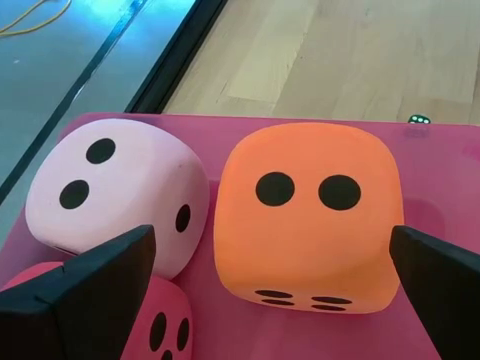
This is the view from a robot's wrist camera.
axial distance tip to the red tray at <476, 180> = 0.088 metres
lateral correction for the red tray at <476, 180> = right
